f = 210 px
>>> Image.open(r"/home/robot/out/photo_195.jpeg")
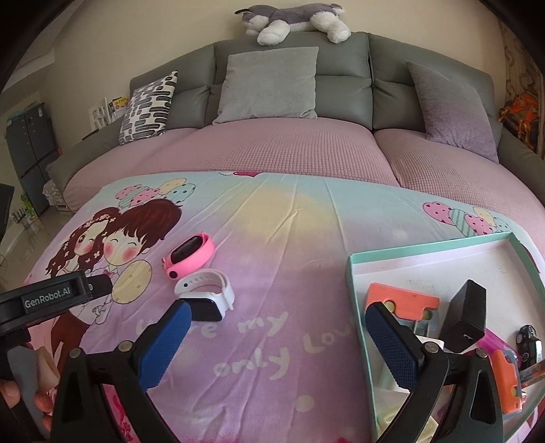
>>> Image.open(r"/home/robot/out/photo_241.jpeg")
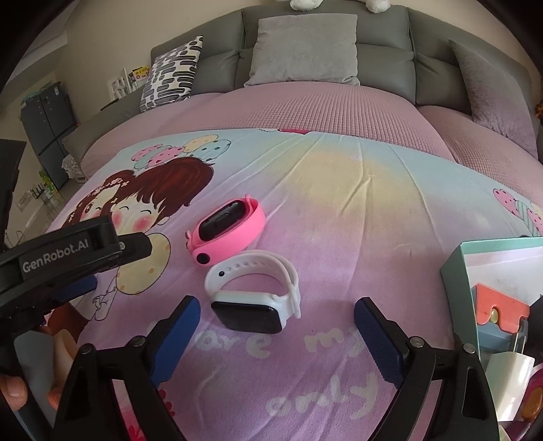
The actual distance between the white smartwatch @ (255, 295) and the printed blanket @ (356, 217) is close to 105 millimetres.
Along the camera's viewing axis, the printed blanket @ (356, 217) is 157 millimetres out.
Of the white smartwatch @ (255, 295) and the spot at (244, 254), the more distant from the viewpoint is the spot at (244, 254).
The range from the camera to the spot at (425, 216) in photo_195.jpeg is 241 millimetres.
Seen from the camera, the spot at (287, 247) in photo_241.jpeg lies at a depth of 148 millimetres.
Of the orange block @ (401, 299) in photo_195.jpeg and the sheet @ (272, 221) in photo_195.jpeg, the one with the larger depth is the sheet.
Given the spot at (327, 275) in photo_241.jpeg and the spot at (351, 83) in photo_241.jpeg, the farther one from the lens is the spot at (351, 83) in photo_241.jpeg.
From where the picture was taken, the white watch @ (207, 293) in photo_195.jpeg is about 160 millimetres away.
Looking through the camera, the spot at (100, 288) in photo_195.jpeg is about 126 millimetres away.
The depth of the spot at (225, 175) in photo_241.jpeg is 214 millimetres.
